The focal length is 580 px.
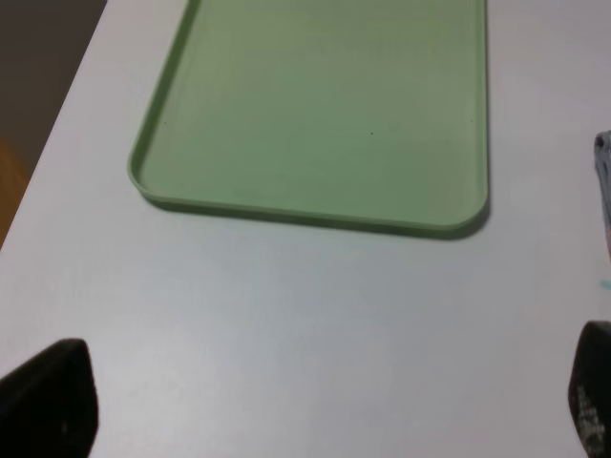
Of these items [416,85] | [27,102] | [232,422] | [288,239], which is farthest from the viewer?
[27,102]

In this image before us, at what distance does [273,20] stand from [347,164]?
17.8 cm

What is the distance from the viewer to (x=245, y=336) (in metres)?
0.373

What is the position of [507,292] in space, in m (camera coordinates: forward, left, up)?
(0.385, -0.134, -0.043)

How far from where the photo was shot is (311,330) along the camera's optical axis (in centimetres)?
37.4

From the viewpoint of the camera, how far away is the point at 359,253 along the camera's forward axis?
1.323 ft

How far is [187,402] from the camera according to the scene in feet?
1.156

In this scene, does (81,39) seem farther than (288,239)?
Yes

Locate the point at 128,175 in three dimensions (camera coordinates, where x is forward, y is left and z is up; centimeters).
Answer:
(43.0, 13.0, 3.8)

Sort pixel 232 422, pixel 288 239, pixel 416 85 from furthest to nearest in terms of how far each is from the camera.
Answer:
1. pixel 416 85
2. pixel 288 239
3. pixel 232 422

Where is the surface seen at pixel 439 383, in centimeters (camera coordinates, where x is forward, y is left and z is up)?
(35.4, -8.2, -9.5)

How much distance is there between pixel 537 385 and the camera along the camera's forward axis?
35.2 centimetres

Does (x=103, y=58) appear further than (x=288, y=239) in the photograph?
Yes

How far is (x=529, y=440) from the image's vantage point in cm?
33.6

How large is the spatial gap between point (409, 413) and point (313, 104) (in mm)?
254

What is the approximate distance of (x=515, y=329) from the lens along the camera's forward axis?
14.61 inches

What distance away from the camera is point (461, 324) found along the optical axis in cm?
37.4

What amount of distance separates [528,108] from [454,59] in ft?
0.249

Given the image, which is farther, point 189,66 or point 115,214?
point 189,66

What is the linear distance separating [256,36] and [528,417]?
376 millimetres

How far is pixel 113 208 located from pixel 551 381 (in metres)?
0.317

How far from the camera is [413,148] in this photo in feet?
1.473

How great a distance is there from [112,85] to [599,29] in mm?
427
